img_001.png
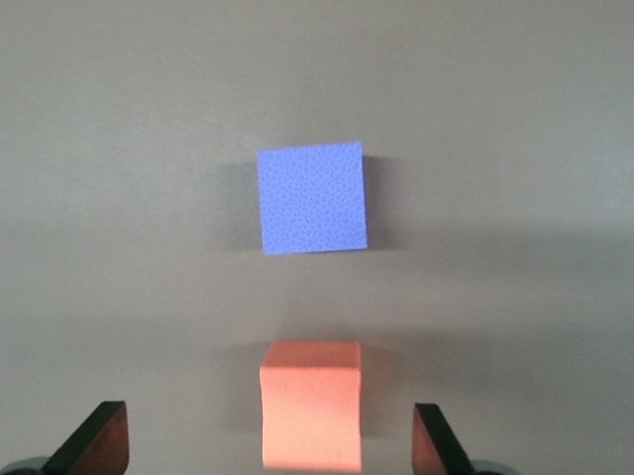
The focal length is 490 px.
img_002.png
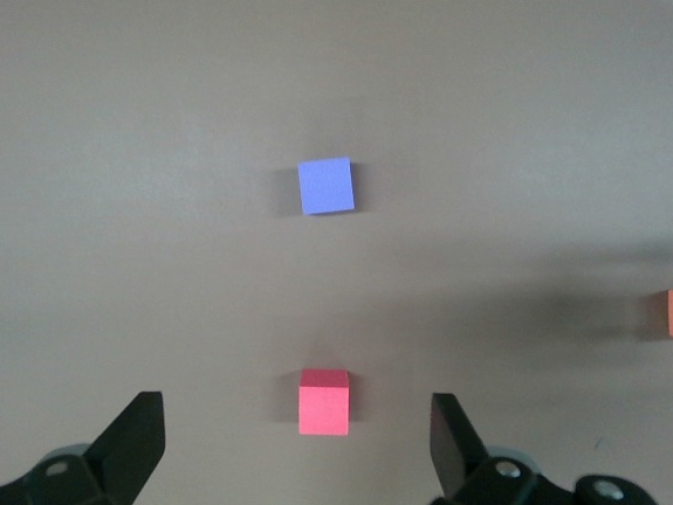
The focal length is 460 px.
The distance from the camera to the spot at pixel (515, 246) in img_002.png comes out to 0.595 m.
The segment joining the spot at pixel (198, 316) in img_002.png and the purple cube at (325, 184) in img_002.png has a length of 0.249 m.
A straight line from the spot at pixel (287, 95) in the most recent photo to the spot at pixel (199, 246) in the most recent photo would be 0.224 m long.
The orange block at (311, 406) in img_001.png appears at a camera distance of 0.288 m.
